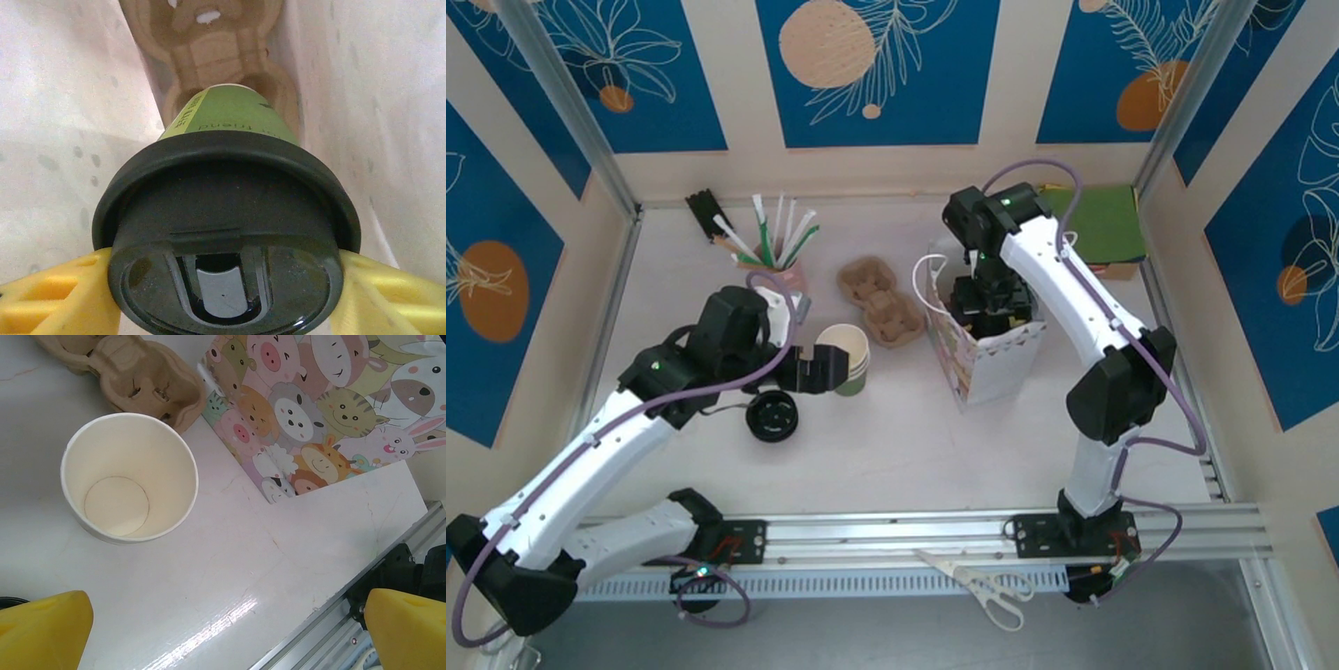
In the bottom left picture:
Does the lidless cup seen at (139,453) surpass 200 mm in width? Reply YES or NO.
NO
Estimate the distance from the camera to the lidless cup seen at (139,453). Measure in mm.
232 mm or so.
